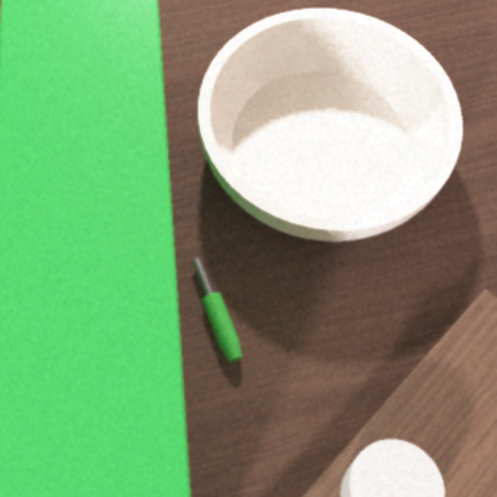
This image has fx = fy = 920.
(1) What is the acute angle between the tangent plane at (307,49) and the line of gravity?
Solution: 31 degrees
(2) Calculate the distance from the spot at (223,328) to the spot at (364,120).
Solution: 12 cm
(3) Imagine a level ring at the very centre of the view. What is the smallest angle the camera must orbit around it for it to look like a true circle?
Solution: 25 degrees
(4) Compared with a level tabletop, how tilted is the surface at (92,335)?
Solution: 0 degrees
